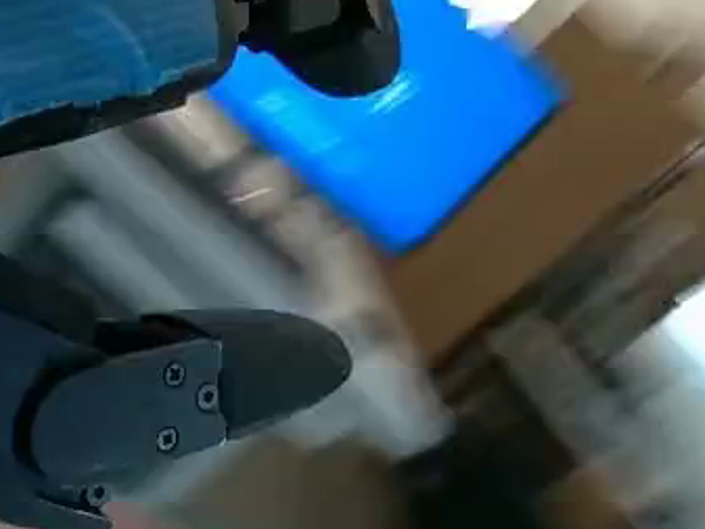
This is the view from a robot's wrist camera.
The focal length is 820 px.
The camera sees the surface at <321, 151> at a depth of 1.42 m.
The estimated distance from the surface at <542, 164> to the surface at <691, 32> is 0.80 m.
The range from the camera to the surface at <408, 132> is 1.42 m.
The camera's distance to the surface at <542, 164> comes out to 4.00 m.
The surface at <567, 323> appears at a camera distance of 3.58 m.
